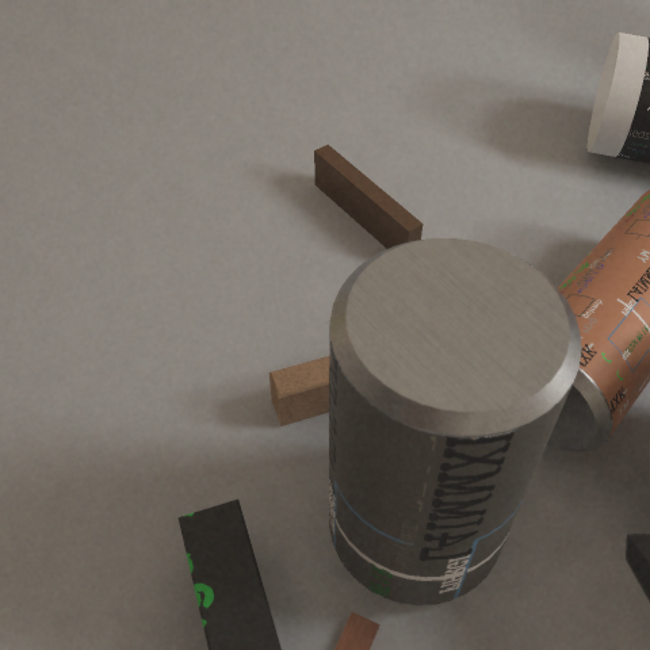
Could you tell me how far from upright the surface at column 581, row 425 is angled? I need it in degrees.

0°

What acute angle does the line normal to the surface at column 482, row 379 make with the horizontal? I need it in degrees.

90°

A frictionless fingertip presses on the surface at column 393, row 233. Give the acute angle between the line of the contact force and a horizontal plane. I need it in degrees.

0°

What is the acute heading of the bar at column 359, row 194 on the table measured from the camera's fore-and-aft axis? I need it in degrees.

37°

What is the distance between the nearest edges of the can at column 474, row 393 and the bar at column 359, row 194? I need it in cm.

10.1 centimeters

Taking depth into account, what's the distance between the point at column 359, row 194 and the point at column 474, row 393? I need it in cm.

21.4 centimeters

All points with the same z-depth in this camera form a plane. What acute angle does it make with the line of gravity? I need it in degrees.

51°

